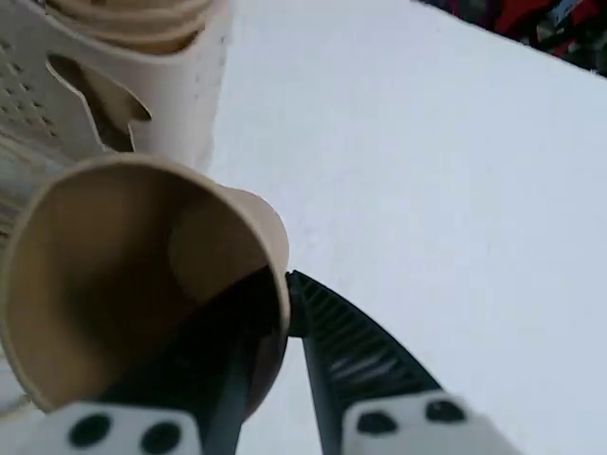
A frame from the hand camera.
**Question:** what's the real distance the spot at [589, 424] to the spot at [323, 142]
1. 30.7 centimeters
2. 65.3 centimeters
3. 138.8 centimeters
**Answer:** 1

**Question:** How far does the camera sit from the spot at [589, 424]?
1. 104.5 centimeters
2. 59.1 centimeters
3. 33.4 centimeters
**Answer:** 3

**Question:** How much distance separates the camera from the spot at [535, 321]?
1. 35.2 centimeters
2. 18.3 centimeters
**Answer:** 1

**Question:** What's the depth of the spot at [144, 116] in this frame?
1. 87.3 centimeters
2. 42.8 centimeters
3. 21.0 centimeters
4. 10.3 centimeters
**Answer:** 3

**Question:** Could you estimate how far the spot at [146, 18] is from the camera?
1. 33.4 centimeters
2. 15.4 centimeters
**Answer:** 2

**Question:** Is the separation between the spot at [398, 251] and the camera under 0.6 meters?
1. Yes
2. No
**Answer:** 1

